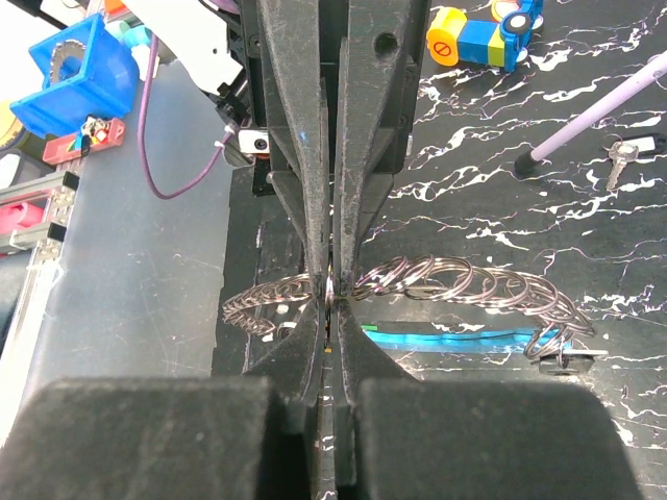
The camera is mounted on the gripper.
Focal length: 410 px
Input: At what distance from the camera does the surface at 2,153 appear? Answer in centimeters.
Output: 197.4 centimeters
Input: Say which is more distant from the camera: the surface at 66,323 or the surface at 136,17.
Output: the surface at 136,17
Input: Find the depth of the surface at 255,81. Answer in centimeters.
Output: 17.6 centimeters
